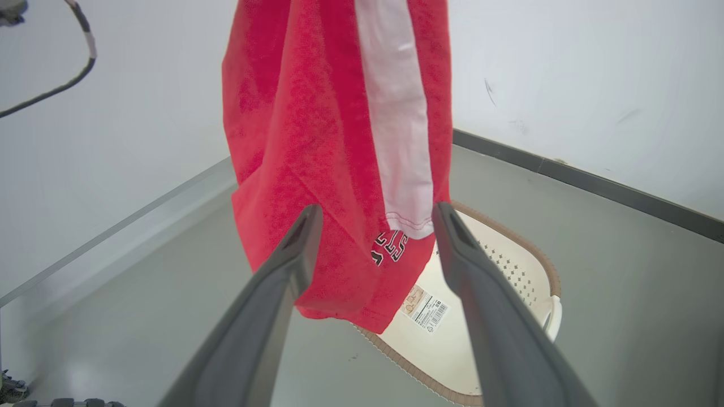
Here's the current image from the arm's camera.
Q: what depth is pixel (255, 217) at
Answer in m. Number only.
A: 0.131
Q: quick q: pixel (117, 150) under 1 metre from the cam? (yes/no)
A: yes
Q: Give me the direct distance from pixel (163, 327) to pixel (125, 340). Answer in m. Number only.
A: 0.072
